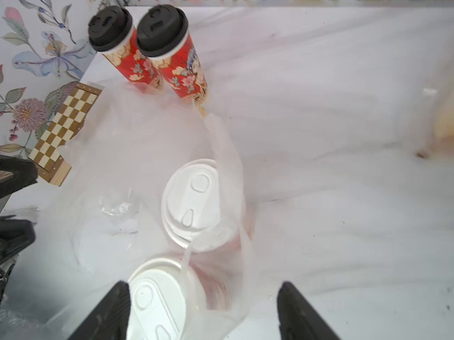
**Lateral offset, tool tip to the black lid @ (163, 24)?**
0.061 meters left

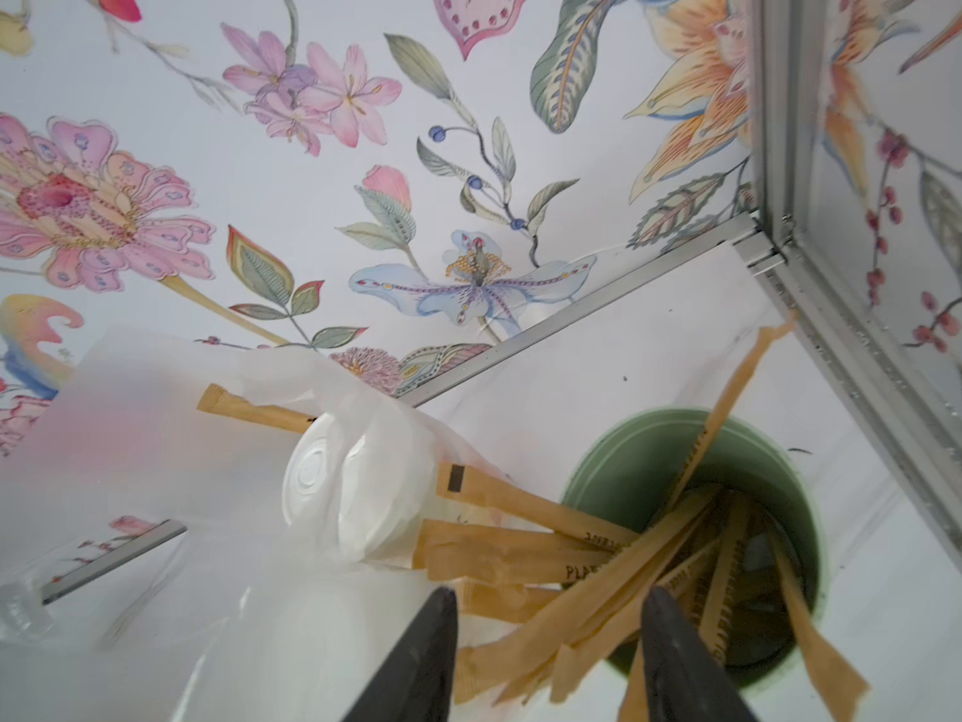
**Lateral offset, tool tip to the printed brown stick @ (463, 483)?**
0.033 meters left

